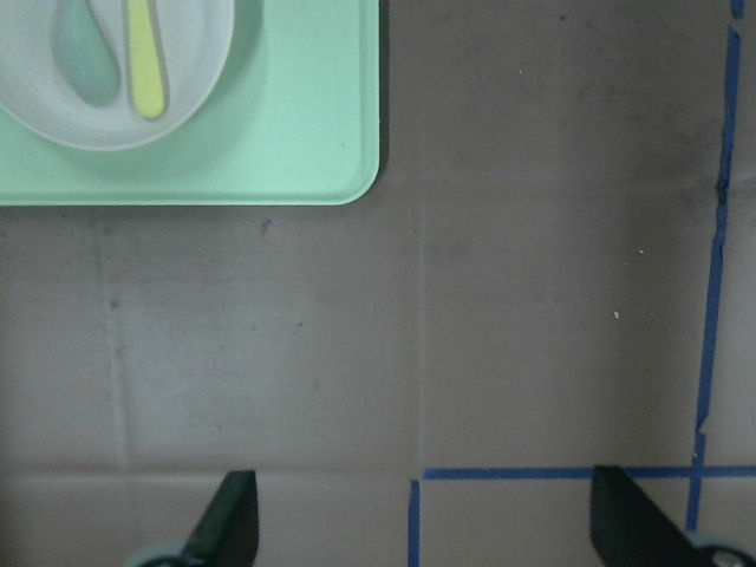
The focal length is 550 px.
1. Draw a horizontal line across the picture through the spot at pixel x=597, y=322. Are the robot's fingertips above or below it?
Below
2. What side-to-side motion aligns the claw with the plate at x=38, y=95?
Left 10.6 in
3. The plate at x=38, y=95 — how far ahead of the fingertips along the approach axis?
About 10.5 in
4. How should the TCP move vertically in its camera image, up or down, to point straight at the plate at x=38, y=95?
Up
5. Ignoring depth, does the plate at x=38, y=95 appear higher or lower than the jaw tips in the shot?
Higher
